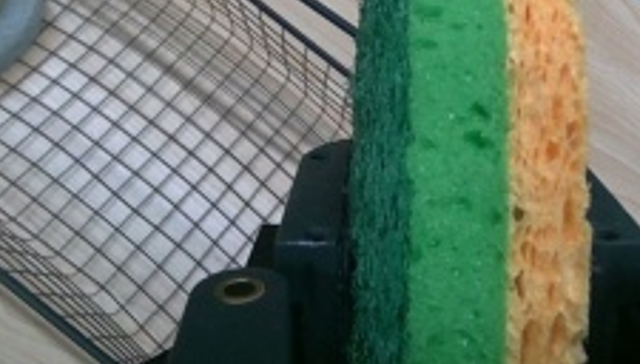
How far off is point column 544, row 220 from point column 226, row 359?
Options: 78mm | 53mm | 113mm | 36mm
36mm
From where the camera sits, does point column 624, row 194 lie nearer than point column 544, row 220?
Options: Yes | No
No
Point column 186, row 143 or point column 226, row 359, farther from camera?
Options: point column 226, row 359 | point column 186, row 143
point column 186, row 143
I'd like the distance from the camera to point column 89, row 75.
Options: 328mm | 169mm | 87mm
328mm
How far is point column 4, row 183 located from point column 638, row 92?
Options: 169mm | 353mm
353mm
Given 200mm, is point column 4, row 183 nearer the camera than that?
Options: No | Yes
No
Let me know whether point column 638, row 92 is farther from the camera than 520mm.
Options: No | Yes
No
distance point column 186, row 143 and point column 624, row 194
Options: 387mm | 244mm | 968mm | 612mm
244mm
